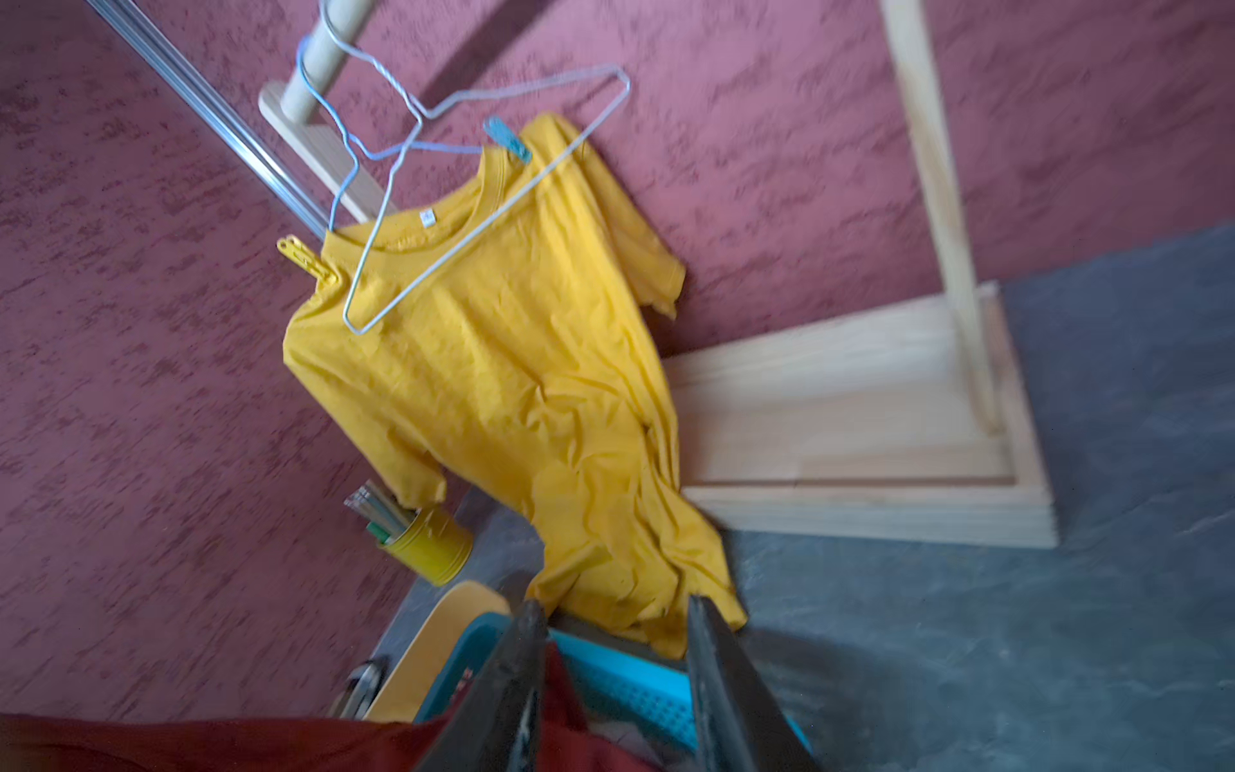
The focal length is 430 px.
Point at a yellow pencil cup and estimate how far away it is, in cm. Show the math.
Location: (431, 540)
Endpoints: (409, 527), (462, 565)
Apparent size = sqrt((462 - 409)^2 + (565 - 527)^2) = 65 px
True size: about 10.8 cm
Depth = focal length * true size / apparent size = 430 * 10.8 / 65 = 71.4 cm
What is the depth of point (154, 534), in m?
0.589
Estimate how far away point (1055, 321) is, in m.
0.423
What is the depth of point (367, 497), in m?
0.678
